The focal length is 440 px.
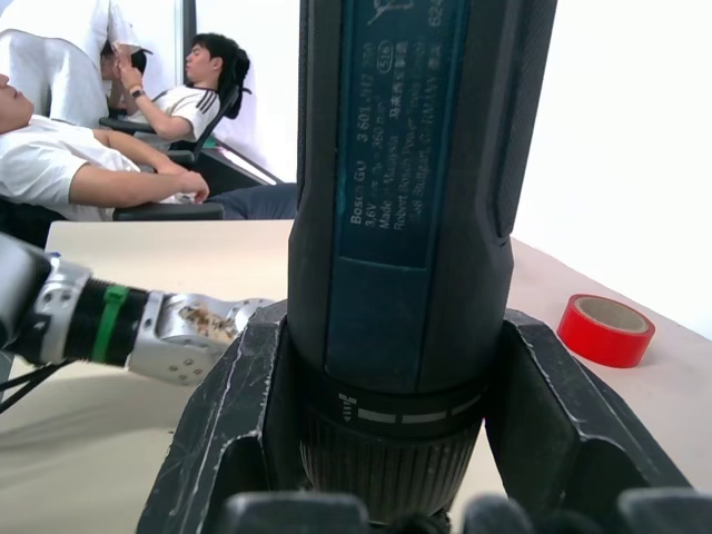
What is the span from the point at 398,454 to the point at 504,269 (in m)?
0.035

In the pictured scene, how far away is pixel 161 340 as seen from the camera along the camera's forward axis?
0.960ft

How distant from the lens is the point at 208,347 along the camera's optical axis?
30.3 cm

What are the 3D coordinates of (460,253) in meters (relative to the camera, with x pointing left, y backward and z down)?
(-0.014, -0.060, -0.002)

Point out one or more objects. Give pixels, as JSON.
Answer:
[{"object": "table", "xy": [167, 250]}]

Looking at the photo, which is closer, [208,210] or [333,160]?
[333,160]

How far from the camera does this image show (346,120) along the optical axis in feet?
0.192

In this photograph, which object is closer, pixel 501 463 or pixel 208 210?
pixel 501 463

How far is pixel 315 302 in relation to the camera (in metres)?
0.067

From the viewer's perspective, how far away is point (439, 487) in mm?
81

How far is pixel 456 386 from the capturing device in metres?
0.070

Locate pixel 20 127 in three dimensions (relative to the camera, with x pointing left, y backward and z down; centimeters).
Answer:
(80.1, -103.1, -32.6)

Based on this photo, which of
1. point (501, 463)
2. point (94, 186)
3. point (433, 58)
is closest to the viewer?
point (433, 58)

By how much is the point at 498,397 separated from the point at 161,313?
27.5cm

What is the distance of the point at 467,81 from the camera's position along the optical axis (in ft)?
0.181

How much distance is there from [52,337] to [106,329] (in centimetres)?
3.0

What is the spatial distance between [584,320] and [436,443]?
1.704 ft

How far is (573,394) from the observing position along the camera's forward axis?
2.41 inches
